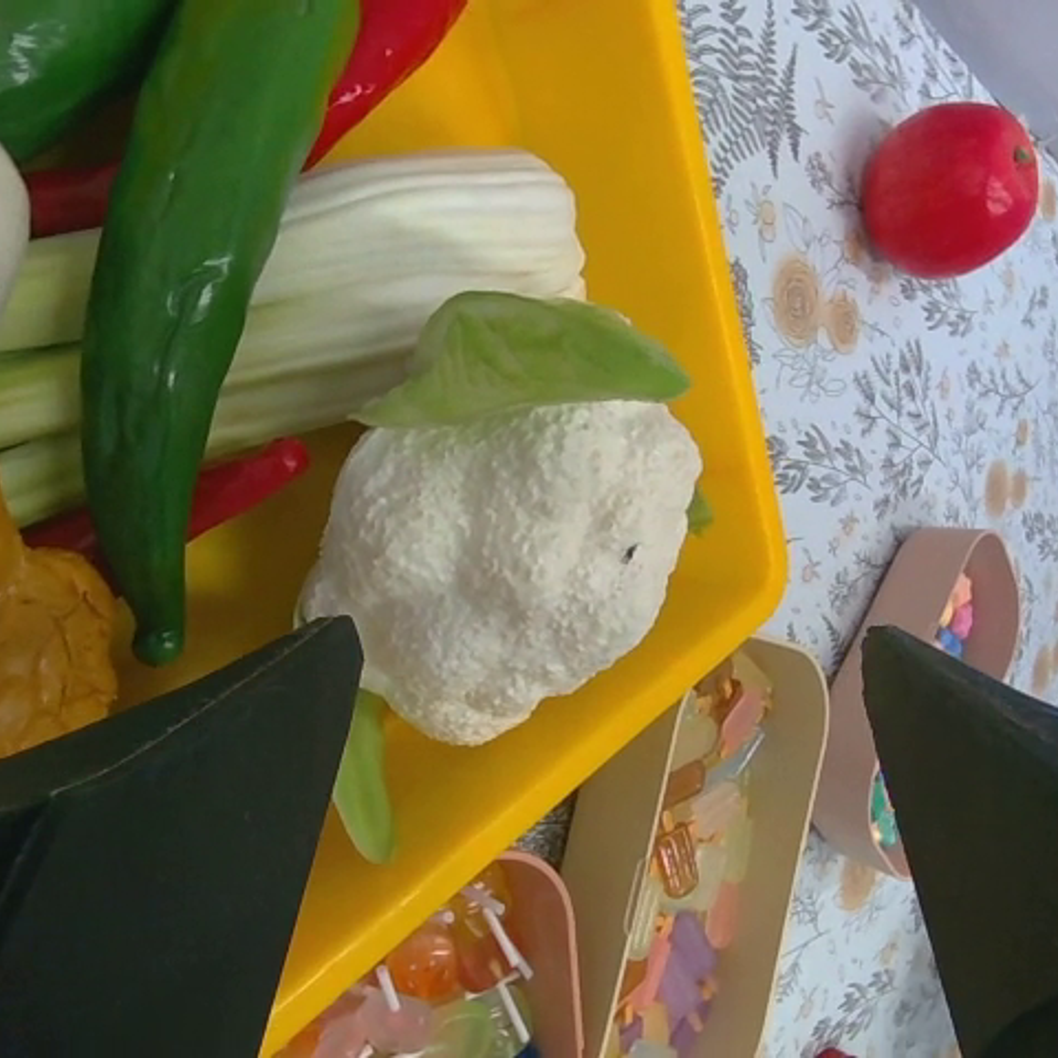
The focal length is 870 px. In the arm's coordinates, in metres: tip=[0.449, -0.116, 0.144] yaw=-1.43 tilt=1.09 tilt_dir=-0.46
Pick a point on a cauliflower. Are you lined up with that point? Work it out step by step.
Cauliflower: at (497, 556)
Going straight down, the gripper lands at: (425, 609)
Error right in the picture ≈ 0.009 m
Error up in the picture ≈ 0.012 m
Picture right, in the arm's axes = (cos(yaw), sin(yaw)) = (cos(-1.43), sin(-1.43)) = (0.140, -0.990)
Picture up, in the arm's axes = (-sin(yaw), cos(yaw)) = (0.990, 0.140)
Move = error right × picture right + error up × picture up = 0.009 × (0.140, -0.990) + 0.012 × (0.990, 0.140) = (0.013, -0.007) m
Target = tip + move = (0.449, -0.116) + (0.013, -0.007) = (0.462, -0.123) m
Length of the move = √(0.013² + (-0.007)²) = 0.015 m
Lined up (within 0.02 m)? 0.015 < 0.02, so yes
